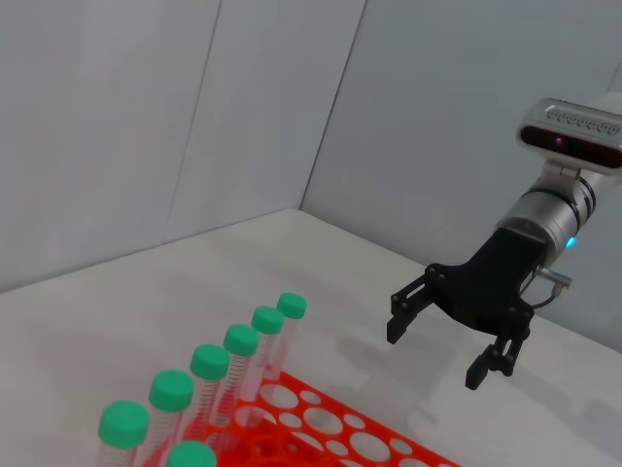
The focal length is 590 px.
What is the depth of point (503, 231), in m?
0.491
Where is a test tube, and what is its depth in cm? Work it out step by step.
Position in the image: (123, 423)
Opposite edges: (98, 432), (145, 435)
Size in pixels = sqrt((145 - 98)^2 + (435 - 432)^2) = 47 px
True size: about 1.9 cm
Distance from the camera = focal length * true size / size in pixels = 590 * 1.9 / 47 = 23.9 cm
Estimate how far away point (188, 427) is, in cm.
32.9
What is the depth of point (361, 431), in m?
0.437
